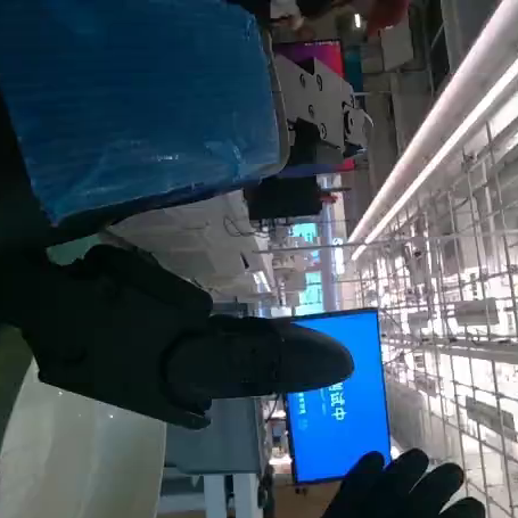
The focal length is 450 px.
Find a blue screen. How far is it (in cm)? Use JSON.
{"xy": [335, 399], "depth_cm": 141.4}
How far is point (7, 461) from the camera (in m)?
0.27
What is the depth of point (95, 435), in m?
0.40
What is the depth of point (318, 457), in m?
1.40
